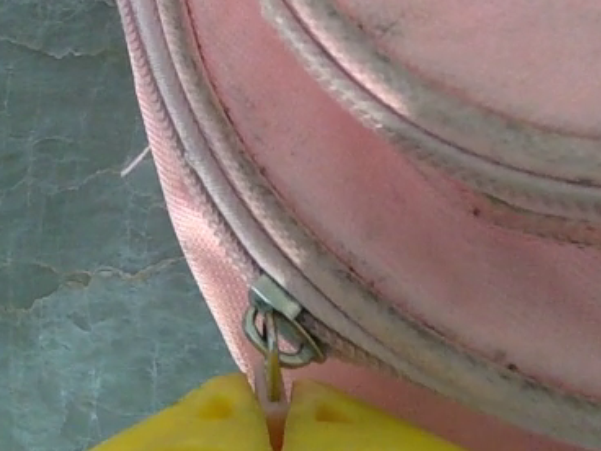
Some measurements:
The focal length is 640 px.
Operator: camera to point x=445, y=378 distance pls
(in centimetres) A rough figure will do.
Robot: 9 cm.
Operator: Range to point x=250, y=232? (in centimetres) A rough figure will do.
Robot: 10 cm.
Operator: What distance is point x=312, y=433 from the camera at? (in centimetres) A rough figure will do.
Robot: 8 cm.
